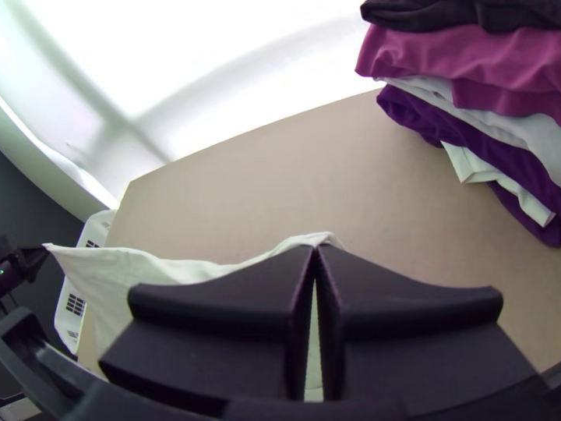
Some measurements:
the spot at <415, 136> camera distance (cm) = 33.8
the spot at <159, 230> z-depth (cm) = 57.7
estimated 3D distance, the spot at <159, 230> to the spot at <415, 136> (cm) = 55.4
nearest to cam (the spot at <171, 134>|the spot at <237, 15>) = spot at <237, 15>
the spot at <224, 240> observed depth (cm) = 44.0
